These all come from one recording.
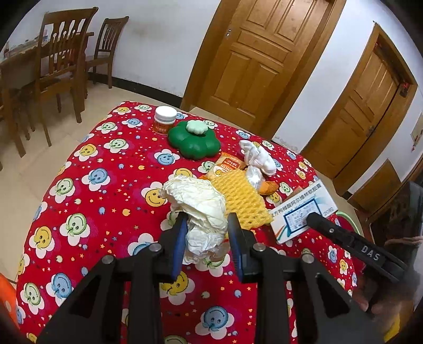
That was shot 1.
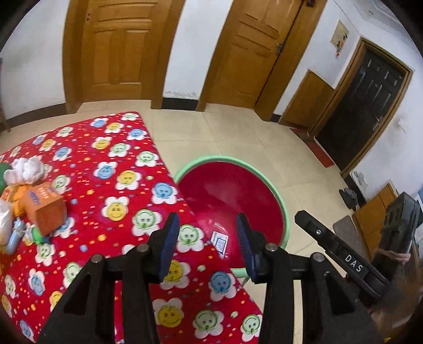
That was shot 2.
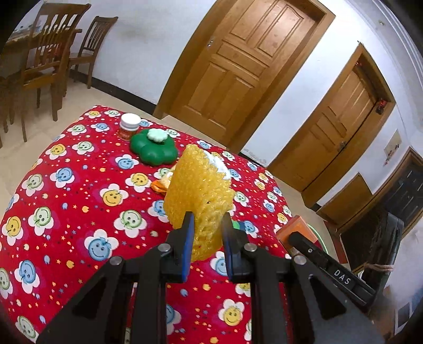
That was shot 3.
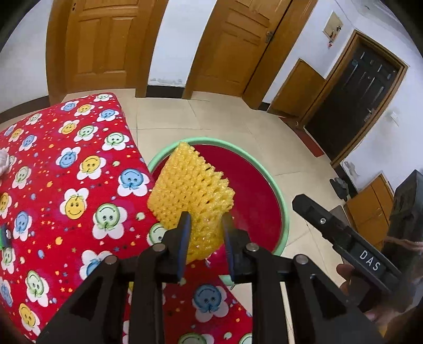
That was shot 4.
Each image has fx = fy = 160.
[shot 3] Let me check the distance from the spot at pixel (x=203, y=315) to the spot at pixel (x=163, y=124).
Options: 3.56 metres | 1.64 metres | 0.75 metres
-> 1.64 metres
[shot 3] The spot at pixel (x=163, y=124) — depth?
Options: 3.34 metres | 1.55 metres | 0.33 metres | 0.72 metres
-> 1.55 metres
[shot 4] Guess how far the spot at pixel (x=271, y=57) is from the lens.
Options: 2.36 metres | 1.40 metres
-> 1.40 metres
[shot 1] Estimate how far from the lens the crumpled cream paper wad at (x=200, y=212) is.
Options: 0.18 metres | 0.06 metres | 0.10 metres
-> 0.10 metres
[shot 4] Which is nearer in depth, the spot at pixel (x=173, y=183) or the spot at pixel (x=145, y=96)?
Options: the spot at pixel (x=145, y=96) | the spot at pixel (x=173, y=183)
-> the spot at pixel (x=173, y=183)
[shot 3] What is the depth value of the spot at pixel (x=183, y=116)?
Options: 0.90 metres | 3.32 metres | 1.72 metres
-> 1.72 metres
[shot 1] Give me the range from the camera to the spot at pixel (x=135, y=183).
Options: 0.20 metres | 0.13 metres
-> 0.20 metres
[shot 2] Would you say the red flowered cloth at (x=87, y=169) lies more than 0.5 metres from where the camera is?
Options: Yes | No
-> No
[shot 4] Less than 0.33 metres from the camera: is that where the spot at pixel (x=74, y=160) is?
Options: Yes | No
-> Yes
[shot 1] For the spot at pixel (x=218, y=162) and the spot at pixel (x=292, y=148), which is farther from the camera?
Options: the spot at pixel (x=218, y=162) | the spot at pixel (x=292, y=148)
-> the spot at pixel (x=292, y=148)
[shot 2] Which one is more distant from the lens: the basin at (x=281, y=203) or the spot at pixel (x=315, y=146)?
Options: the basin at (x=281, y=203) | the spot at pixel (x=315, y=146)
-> the spot at pixel (x=315, y=146)
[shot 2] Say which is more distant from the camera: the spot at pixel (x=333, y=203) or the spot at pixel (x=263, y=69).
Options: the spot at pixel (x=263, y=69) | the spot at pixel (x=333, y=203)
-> the spot at pixel (x=263, y=69)
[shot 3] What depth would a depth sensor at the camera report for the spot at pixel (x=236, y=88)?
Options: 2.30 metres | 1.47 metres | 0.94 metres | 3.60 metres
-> 1.47 metres
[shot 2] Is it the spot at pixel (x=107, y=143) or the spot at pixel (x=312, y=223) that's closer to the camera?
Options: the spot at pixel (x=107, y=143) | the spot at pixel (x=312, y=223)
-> the spot at pixel (x=312, y=223)
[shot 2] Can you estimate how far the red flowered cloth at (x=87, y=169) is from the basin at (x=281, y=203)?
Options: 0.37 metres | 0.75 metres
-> 0.37 metres
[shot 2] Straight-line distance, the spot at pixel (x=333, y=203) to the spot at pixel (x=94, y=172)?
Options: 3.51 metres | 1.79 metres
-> 1.79 metres
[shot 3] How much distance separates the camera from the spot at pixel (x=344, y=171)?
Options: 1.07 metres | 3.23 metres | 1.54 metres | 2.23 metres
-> 1.54 metres
